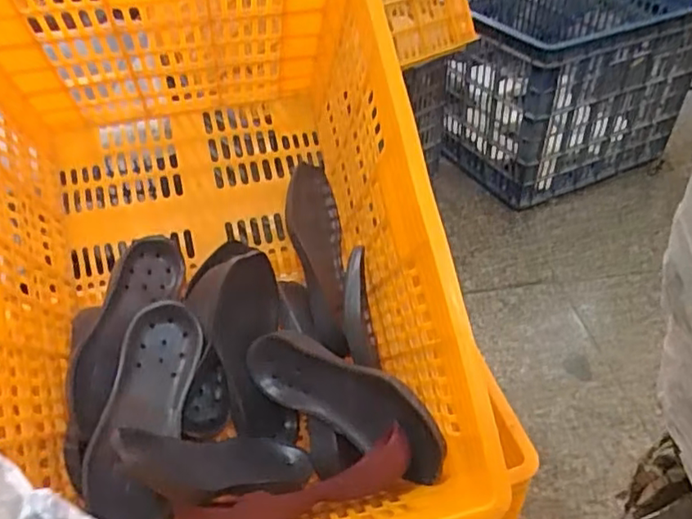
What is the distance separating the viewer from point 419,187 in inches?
24.19

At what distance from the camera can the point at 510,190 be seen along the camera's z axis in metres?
1.638

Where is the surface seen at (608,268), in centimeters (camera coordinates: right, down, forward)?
(61.8, 2.0, 144.6)

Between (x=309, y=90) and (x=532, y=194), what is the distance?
0.837m

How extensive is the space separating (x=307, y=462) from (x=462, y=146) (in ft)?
3.821

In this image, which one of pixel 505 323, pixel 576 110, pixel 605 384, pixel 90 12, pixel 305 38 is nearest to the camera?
pixel 90 12

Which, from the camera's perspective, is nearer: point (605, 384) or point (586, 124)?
point (605, 384)

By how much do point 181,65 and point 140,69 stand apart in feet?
0.192

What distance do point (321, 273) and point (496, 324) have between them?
1.898 feet

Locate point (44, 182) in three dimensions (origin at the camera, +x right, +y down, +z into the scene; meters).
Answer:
(-0.443, -0.114, 0.902)

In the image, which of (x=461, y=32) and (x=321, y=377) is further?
(x=461, y=32)

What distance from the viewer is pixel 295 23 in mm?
816

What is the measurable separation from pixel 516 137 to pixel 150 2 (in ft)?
3.610

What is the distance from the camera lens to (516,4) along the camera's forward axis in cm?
208.2

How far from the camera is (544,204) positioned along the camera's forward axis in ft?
5.313

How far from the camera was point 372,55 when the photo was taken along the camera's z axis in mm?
685

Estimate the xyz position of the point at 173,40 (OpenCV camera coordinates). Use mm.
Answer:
(-228, -290, 813)

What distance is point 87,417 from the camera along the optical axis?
2.509 ft

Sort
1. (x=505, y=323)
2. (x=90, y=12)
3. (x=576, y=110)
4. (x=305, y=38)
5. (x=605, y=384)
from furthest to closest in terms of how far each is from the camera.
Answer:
(x=576, y=110) → (x=505, y=323) → (x=605, y=384) → (x=305, y=38) → (x=90, y=12)

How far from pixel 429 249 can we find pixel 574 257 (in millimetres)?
992

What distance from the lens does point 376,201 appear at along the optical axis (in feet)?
2.518

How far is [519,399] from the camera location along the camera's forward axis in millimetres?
1217

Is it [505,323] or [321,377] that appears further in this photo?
[505,323]
